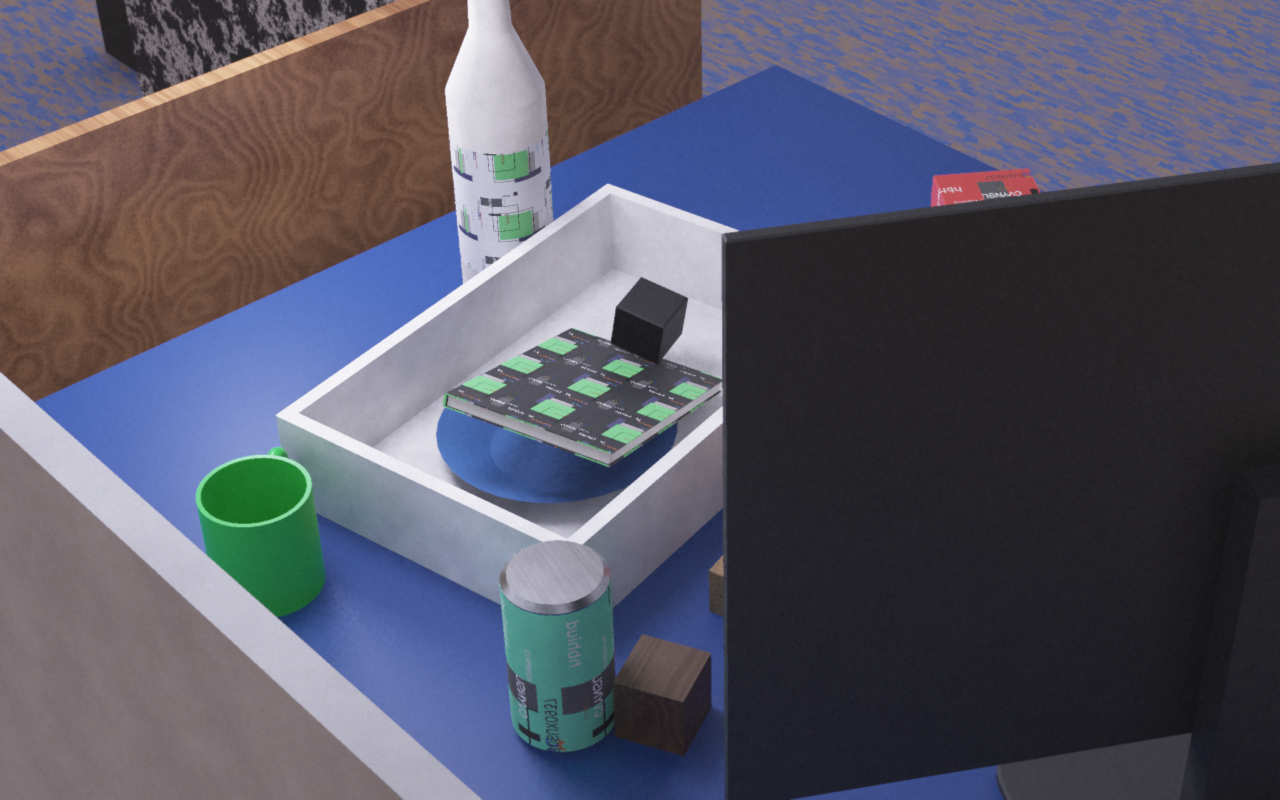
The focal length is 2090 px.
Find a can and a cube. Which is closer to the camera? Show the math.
Can: pixel (559, 645), depth ≈ 123.0 cm
Cube: pixel (649, 320), depth ≈ 153.9 cm
Depths: 123.0 < 153.9
Answer: can
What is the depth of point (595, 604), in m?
1.23
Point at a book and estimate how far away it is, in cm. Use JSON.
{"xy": [584, 396], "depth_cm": 148.0}
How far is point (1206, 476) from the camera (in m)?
1.05
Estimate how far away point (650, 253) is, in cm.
168.8
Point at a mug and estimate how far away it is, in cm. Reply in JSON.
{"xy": [270, 547], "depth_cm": 136.1}
